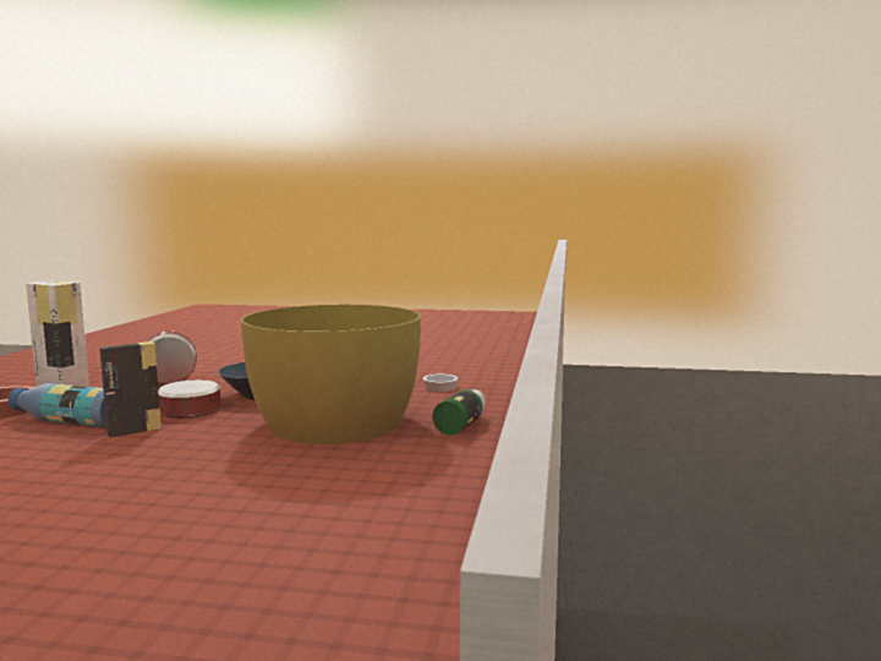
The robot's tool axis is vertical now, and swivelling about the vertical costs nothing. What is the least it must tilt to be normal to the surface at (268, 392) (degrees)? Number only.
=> 78
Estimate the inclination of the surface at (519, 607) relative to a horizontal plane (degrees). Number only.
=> 90
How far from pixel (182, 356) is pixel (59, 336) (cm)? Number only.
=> 18.1
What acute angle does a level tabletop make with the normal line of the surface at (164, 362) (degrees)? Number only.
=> 0
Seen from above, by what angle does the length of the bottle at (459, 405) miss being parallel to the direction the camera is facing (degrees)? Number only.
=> 25
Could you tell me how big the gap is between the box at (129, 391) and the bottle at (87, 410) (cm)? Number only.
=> 1.5
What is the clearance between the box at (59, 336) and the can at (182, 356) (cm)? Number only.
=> 8.0
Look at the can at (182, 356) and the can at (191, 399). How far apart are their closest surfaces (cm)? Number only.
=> 11.9
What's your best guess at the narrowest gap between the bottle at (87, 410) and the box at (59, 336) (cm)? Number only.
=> 9.7
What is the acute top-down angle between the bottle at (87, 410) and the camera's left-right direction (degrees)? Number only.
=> 17
